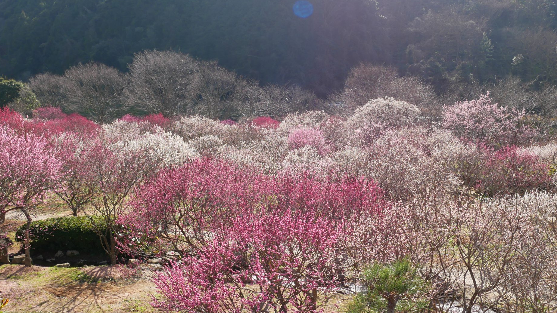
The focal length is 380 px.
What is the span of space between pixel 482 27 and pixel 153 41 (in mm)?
39608

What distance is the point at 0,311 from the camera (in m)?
3.17

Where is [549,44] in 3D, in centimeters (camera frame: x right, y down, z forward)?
(2739, -1131, 3951)

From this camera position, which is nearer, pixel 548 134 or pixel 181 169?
pixel 181 169

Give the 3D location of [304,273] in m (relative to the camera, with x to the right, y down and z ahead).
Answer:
(0.34, 1.58, 5.15)

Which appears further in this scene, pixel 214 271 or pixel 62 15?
pixel 62 15

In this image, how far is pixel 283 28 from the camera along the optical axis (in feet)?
153

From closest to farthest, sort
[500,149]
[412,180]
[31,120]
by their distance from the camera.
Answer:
[412,180] < [500,149] < [31,120]

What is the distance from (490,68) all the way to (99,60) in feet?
147

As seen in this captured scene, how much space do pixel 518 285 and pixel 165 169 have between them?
8.43 metres

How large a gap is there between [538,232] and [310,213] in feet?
11.8

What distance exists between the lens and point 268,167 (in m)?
13.4

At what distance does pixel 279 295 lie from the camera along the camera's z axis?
16.4 ft

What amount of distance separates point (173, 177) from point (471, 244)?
6084 mm

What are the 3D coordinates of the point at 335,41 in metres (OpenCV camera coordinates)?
(6.85, -13.77, 46.31)

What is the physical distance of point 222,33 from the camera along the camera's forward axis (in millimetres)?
46572

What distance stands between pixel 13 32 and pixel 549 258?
6037 cm

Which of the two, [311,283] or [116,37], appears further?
[116,37]

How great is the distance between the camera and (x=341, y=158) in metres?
12.8

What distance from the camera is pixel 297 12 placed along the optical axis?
47.4m

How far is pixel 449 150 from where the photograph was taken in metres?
14.4

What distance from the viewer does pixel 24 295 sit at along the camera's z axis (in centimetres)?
812

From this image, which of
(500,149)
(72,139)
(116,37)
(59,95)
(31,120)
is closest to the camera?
(72,139)
